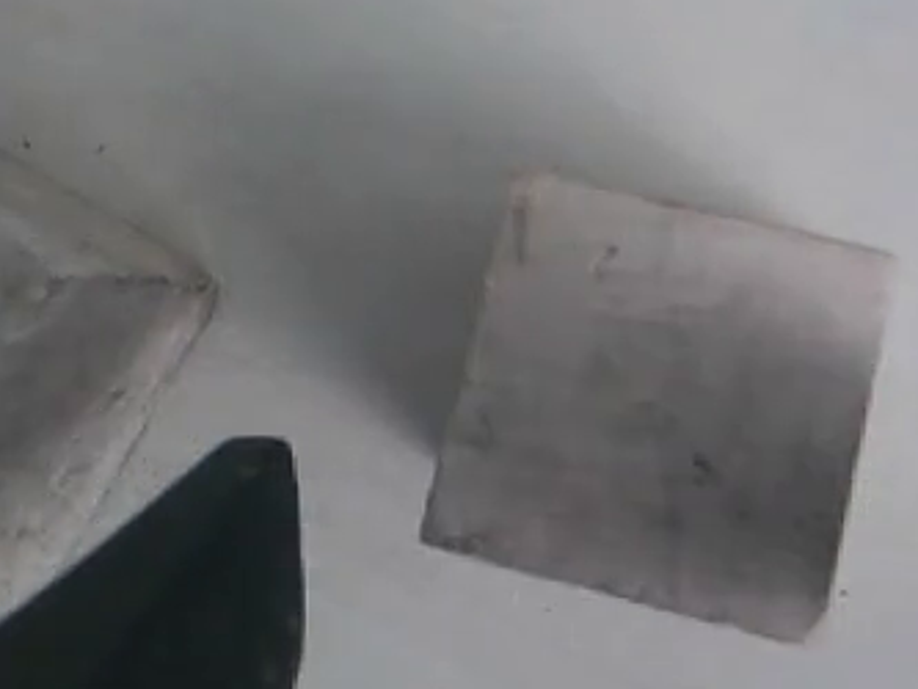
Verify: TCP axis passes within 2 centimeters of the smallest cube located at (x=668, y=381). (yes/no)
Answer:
yes
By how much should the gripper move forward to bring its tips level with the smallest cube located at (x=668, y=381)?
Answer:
1.4 centimeters
